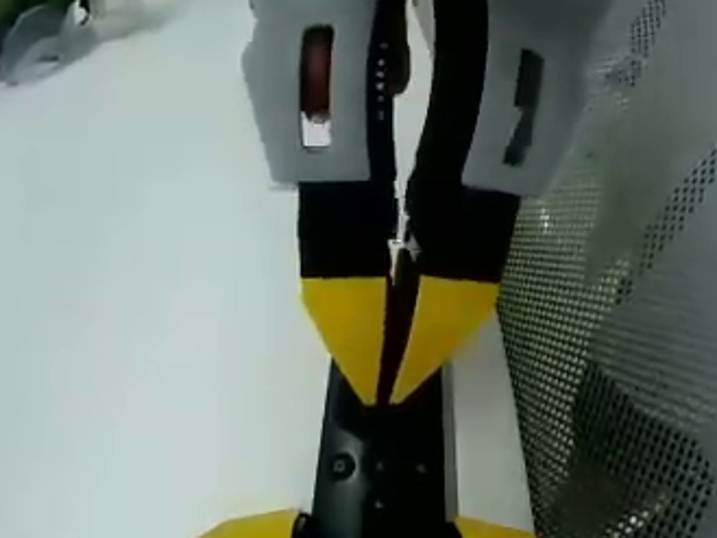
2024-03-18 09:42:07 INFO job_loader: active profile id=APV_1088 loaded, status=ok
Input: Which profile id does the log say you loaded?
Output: APV_1088
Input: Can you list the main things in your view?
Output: Gripper jaws, long black object, white surface, grey mesh
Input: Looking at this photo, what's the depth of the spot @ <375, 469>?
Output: approximately 122 millimetres
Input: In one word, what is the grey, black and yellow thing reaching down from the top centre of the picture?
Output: Gripper
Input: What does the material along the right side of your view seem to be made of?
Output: It seems to be made of a grey mesh with many small holes.
